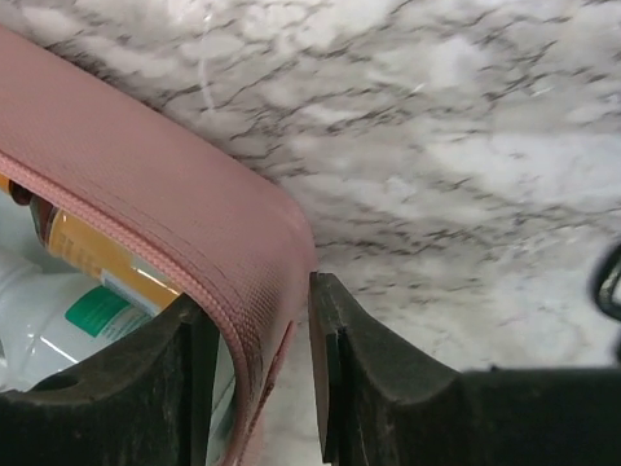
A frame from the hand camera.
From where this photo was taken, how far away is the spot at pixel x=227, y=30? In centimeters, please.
17.7
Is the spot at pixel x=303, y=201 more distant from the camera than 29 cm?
No.
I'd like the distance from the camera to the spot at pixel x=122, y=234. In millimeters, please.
118
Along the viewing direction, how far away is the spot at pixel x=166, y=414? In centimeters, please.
7.7
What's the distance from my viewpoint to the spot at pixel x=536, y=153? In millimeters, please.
173
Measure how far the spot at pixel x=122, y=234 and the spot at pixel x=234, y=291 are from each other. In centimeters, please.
3.0
